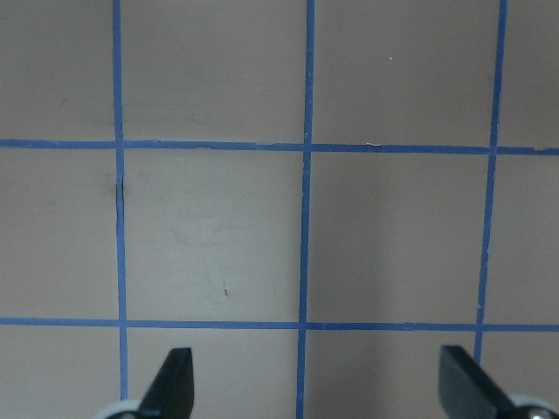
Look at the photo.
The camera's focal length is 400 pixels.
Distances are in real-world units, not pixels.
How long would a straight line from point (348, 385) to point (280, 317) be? 13.4 cm
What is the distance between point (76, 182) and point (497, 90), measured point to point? 55.3 cm
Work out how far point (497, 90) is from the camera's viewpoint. 51.5 cm
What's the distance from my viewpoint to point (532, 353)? 55.0 cm
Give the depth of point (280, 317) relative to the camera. 54.2 cm
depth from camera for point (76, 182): 52.1 cm
